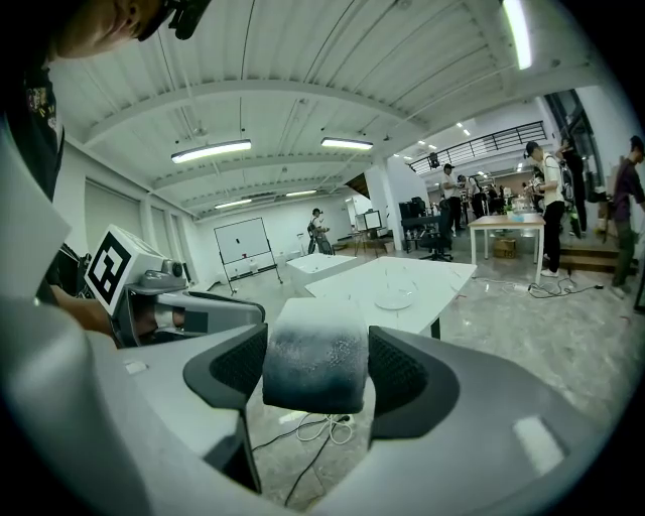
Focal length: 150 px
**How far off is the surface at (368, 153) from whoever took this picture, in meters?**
3.840 m

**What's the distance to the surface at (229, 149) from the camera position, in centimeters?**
174.8 cm

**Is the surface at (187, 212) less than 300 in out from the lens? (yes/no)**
Yes

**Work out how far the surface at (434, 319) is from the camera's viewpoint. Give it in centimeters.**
38.9 cm

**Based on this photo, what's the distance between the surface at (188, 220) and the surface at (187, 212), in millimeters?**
282 mm

